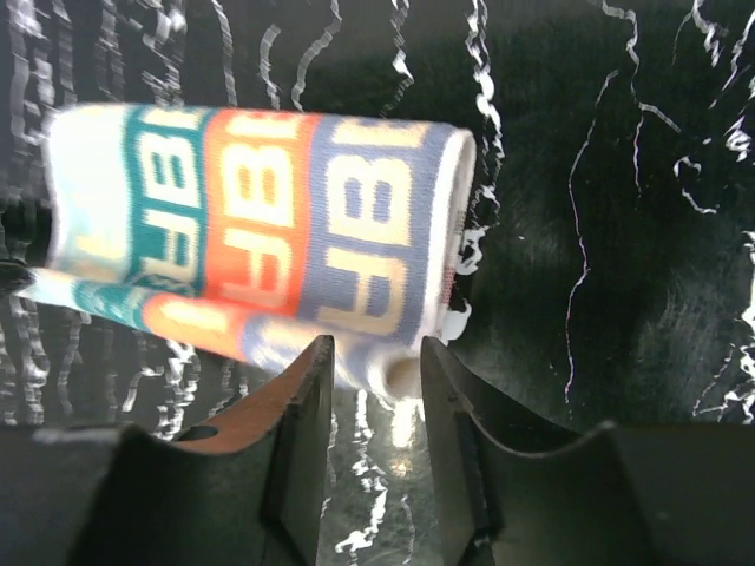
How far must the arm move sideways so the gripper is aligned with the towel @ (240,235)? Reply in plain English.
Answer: In the left-right direction, the towel is displaced from the claw by 6.9 cm to the left.
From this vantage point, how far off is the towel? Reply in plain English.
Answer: The estimated depth of the towel from the camera is 23.2 cm.
